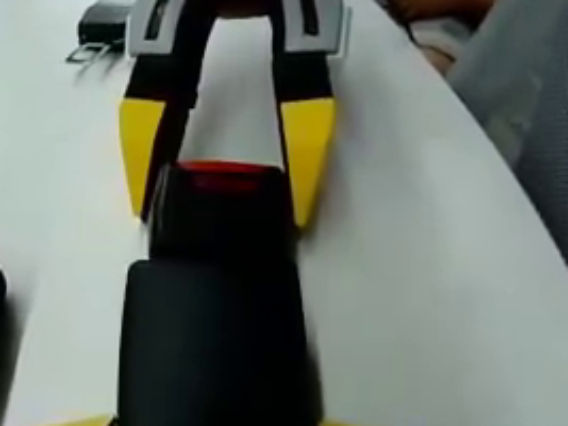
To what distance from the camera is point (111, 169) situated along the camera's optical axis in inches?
7.78

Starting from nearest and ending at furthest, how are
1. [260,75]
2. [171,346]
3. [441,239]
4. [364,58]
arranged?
[171,346] → [441,239] → [260,75] → [364,58]

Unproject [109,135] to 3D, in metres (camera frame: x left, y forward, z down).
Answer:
(0.088, 0.215, -0.040)

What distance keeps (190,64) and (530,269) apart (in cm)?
18.0

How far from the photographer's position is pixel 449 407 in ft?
0.447

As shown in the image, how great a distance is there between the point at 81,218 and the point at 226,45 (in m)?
0.180

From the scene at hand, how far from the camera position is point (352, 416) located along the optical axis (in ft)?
0.433

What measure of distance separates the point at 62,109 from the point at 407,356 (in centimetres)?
21.6

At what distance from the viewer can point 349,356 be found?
0.483 feet

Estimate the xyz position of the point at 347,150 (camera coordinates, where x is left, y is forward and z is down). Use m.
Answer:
(-0.033, 0.228, -0.032)

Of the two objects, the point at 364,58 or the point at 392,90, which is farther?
the point at 364,58

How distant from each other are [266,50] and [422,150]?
0.134 m

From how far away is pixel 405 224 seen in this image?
0.195 meters

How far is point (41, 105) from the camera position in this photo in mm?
231

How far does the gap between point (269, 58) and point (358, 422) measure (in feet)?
0.776

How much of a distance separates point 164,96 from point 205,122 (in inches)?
2.26

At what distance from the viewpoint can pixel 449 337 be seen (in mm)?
157

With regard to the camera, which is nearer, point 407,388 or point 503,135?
point 407,388

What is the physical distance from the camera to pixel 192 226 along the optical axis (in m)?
0.146

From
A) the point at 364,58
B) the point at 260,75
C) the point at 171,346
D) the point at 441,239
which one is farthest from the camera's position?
the point at 364,58

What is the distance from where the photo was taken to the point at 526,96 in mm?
268

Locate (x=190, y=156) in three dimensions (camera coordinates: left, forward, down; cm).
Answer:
(4.4, 21.0, -2.7)

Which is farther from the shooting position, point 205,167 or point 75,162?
point 75,162
